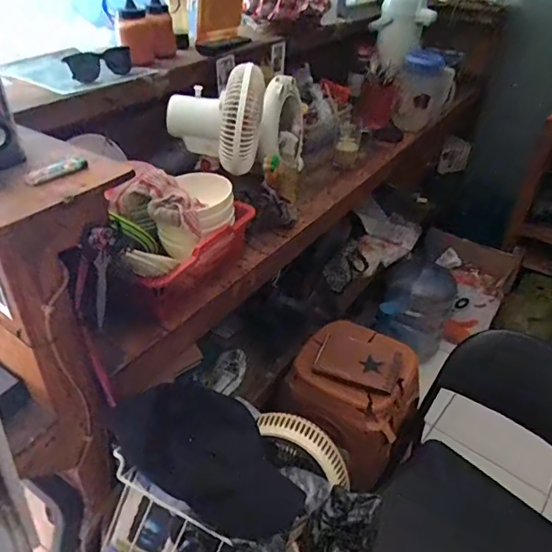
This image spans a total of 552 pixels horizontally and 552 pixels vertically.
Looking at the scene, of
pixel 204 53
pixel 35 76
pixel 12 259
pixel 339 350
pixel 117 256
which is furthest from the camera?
pixel 339 350

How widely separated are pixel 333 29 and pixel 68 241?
3.699 ft

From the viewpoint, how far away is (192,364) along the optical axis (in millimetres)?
1122

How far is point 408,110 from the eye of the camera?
5.235ft

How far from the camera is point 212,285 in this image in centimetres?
93.1

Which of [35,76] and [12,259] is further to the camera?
[35,76]

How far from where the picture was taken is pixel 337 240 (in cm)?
155.3

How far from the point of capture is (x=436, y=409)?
1.734m

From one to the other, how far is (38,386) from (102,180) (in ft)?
0.935

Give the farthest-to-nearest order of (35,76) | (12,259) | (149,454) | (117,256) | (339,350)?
(339,350), (35,76), (117,256), (149,454), (12,259)

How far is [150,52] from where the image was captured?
1.031 metres

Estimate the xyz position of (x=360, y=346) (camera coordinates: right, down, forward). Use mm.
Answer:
(220, 184, 1283)

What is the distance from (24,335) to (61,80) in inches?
21.65

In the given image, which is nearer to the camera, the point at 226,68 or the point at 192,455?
the point at 192,455

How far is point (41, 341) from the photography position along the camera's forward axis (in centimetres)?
60.9

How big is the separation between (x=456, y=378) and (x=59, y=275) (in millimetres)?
867

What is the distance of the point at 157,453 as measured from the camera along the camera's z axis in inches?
25.71

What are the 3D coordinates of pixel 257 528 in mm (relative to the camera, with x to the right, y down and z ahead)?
(-24, 324, 629)

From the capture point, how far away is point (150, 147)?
3.443 feet

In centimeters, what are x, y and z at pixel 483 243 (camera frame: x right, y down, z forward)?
(88.8, -13.7, 210.3)

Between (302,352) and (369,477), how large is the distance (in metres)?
0.346

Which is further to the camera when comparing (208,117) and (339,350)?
(339,350)

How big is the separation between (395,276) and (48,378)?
131.2cm
